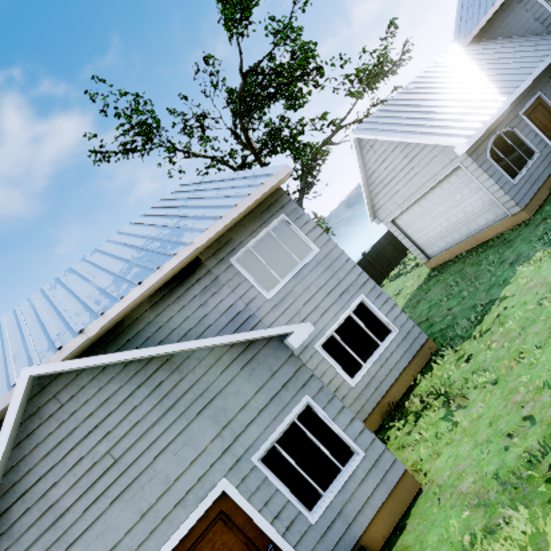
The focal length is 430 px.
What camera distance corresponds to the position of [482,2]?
18.1 m

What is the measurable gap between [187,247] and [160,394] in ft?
13.3

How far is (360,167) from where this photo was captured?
17.7 m

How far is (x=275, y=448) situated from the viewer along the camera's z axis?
22.6ft

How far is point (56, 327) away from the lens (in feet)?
32.9

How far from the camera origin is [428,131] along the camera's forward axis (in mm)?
14559

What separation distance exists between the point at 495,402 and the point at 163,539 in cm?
587

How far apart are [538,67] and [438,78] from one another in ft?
12.2

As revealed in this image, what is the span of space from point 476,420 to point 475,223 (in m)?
10.2

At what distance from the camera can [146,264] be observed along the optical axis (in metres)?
10.2

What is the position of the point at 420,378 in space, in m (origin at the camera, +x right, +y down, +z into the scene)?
(3.75, 2.63, 10.86)

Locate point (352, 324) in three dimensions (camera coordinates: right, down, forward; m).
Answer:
(2.02, 1.28, 11.03)

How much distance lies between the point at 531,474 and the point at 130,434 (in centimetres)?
568

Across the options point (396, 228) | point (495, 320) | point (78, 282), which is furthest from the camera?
point (396, 228)

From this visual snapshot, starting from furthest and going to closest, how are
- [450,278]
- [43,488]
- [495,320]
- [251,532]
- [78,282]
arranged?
1. [450,278]
2. [78,282]
3. [495,320]
4. [251,532]
5. [43,488]

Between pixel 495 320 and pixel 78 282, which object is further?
pixel 78 282

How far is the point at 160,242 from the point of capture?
11.3m

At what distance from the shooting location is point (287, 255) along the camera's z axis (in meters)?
11.1

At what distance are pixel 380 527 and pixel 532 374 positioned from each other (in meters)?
3.66

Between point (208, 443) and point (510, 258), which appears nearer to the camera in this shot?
point (208, 443)

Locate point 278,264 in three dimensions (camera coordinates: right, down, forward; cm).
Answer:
(9, -28, 1102)

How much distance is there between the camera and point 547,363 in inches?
281
